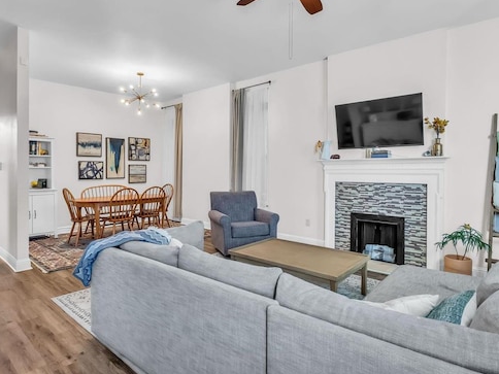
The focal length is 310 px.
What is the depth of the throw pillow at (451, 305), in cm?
126.2
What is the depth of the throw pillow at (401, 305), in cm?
133.9
